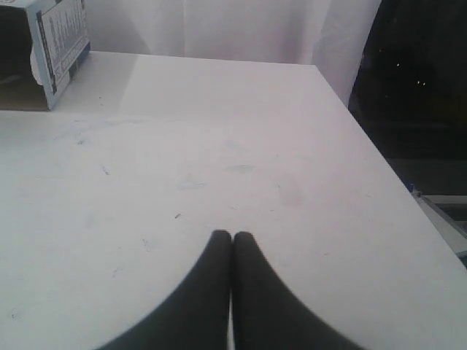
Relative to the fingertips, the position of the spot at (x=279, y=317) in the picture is lower.
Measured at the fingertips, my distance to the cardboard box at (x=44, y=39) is 44.5 cm.
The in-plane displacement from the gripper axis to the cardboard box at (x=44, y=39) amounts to 23.0 cm to the left and 5.7 cm up.
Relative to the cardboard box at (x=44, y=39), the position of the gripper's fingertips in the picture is lower.
